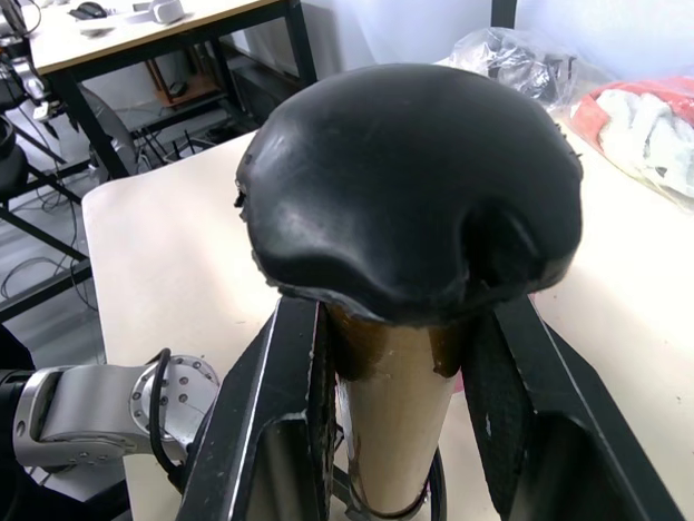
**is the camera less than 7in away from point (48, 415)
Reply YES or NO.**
NO

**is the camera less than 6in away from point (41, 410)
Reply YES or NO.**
NO

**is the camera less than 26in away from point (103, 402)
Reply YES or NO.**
YES

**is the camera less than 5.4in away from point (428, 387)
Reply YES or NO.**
YES

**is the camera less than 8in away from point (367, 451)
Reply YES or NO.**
YES

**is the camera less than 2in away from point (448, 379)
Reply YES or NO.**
NO

